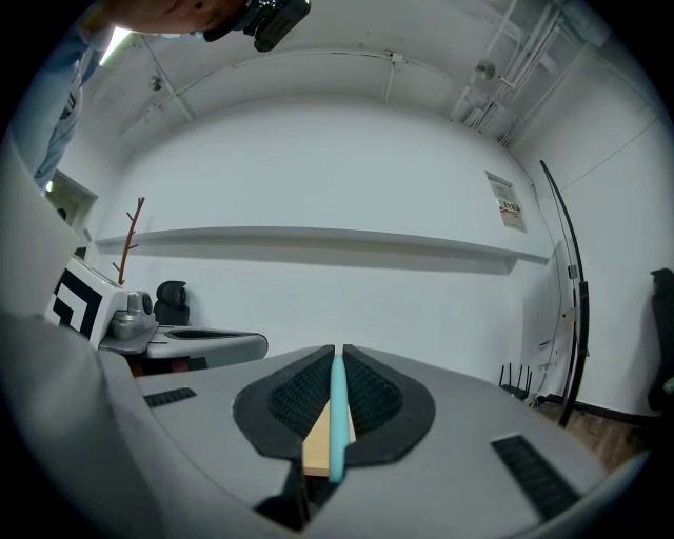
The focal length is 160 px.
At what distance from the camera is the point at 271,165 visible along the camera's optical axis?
0.890 metres

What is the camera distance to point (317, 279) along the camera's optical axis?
2.993 feet

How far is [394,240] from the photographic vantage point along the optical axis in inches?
36.33

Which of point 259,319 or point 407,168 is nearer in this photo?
point 259,319

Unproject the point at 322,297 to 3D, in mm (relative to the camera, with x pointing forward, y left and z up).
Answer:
(892, 89, -173)

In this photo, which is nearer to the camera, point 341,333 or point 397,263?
point 341,333

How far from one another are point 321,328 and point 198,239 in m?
1.076

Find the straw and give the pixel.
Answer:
(337, 415)

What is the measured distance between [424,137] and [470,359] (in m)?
1.776

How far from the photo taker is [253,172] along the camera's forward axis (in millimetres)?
878

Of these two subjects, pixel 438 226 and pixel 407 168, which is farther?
pixel 407 168

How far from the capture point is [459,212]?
0.877 metres

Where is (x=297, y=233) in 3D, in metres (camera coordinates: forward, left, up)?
(0.882, 0.234, 0.194)

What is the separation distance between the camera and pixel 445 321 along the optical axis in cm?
88.9

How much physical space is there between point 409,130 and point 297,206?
1.191m

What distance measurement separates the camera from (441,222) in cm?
85.0

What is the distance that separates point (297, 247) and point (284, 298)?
0.310 meters

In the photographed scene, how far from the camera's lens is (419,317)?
890mm
